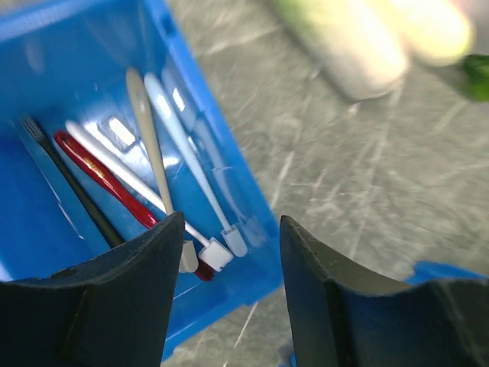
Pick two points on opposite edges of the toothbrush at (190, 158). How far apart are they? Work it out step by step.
Real size: about 18.3 cm
Endpoints: (146, 74), (242, 255)
Size in the image = sqrt((242 - 146)^2 + (255 - 74)^2) = 205 px
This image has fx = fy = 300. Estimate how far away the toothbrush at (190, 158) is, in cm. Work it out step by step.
Depth = focal length * real size / size in the image = 300 * 18.3 / 205 = 26.8 cm
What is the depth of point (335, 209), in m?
0.324
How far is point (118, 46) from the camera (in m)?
0.211
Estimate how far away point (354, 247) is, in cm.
33.2
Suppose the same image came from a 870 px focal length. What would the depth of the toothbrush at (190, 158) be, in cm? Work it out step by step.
Depth = focal length * real size / size in the image = 870 * 18.3 / 205 = 77.7 cm
